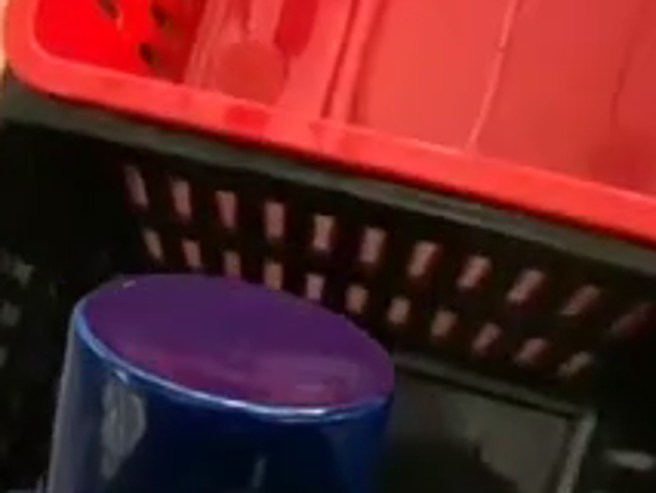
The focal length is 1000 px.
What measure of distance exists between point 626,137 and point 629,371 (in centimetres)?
4.4

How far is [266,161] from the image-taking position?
129mm

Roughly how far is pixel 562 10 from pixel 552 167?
0.089ft

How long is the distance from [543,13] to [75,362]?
128 millimetres

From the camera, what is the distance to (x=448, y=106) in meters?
0.185

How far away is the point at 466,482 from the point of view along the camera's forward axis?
17.8cm

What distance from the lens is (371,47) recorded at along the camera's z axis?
18.7 centimetres

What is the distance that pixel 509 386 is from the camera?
0.594 feet

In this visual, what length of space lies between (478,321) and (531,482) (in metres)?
0.037

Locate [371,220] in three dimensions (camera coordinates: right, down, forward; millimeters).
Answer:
(5, -3, 134)

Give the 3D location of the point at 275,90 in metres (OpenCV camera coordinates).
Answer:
(-0.010, -0.028, 0.185)

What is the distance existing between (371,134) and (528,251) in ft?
0.079

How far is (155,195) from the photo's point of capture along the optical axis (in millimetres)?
141

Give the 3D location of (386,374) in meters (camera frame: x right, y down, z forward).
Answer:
(0.005, 0.011, 0.088)

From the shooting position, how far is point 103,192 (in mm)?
143

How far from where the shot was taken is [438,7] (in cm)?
18.8

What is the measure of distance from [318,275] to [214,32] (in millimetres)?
57

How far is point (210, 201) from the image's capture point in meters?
0.139
